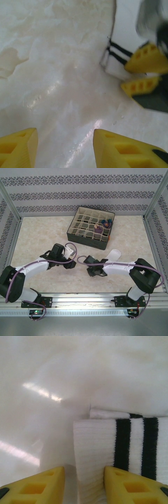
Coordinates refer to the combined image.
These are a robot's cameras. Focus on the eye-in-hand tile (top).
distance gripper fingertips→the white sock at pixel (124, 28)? roughly 22.0 centimetres
